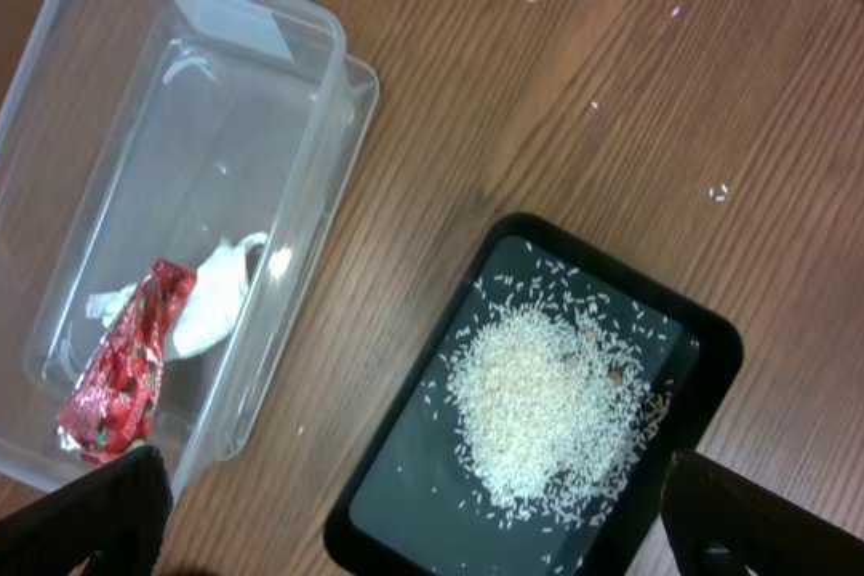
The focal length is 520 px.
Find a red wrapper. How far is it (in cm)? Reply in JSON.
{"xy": [106, 415], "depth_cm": 32.6}
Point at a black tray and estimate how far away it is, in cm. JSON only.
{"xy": [402, 530], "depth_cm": 38.2}
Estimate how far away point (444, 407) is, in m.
0.383
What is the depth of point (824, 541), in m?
0.061
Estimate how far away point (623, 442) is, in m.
0.373
